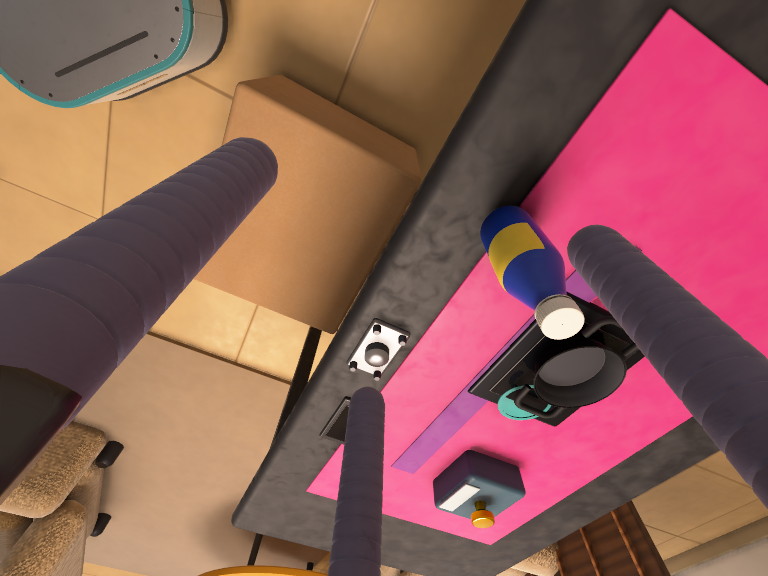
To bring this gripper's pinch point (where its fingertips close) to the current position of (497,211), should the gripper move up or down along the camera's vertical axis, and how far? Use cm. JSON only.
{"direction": "up", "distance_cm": 8.3}

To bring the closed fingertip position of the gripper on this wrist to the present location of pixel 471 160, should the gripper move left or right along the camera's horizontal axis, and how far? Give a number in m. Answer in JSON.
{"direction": "right", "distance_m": 0.086}

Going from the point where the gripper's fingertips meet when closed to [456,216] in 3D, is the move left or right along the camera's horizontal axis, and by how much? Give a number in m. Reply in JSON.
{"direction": "right", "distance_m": 0.077}

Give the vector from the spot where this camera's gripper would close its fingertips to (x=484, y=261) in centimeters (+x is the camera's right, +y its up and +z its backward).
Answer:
(11.6, 3.0, -30.3)

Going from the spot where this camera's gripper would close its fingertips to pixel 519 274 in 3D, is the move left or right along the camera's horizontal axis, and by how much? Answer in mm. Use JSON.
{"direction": "right", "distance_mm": 112}

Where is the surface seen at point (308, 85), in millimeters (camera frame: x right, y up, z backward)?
(-215, 577, -1026)

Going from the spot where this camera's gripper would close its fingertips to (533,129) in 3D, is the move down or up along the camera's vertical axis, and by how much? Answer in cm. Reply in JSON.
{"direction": "up", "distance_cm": 15.9}

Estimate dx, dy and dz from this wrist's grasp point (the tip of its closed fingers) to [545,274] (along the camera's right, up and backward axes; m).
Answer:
(0.128, 0.009, -0.163)

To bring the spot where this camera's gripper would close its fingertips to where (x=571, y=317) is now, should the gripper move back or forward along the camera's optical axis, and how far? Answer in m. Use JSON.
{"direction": "forward", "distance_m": 0.132}

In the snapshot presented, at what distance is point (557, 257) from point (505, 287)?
52 millimetres

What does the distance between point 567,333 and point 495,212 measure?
0.572 feet

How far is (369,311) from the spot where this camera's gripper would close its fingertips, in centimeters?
36.3

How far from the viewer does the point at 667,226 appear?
411mm

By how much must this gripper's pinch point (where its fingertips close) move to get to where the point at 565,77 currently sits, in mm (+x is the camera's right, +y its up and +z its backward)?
(164, 197, -201)

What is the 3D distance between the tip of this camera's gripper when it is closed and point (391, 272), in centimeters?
32.6

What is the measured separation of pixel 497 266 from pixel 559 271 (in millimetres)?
58

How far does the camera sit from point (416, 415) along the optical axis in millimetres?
608

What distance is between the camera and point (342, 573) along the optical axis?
11.0cm

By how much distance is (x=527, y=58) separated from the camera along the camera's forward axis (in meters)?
0.34

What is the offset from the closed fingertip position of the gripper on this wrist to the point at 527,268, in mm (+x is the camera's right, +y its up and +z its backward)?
(117, 14, -173)
